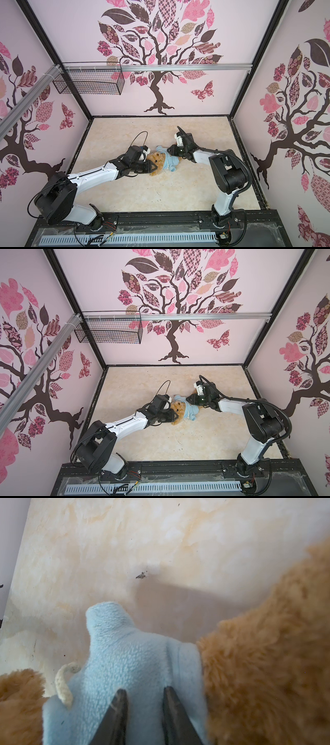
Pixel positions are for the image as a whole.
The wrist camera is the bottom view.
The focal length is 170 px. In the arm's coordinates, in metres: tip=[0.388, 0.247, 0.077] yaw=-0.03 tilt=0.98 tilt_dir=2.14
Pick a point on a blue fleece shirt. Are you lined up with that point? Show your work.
Blue fleece shirt: at (131, 659)
Going straight down, the gripper lands at: (142, 696)
Offset right in the picture ≈ -0.003 m
Offset up in the picture ≈ 0.018 m
Picture right, in the arm's axes = (cos(yaw), sin(yaw)) = (cos(-0.03), sin(-0.03)) = (1.000, -0.030)
Picture up, in the arm's axes = (-sin(yaw), cos(yaw)) = (0.030, 1.000)
Move = offset right × picture right + offset up × picture up = -0.003 × (1.000, -0.030) + 0.018 × (0.030, 1.000) = (-0.002, 0.018) m
New position = tip + move = (0.388, 0.247) + (-0.002, 0.018) = (0.386, 0.265) m
Length of the move = √((-0.002)² + 0.018²) = 0.018 m
Lined up (within 0.02 m)? 0.018 < 0.02, so yes
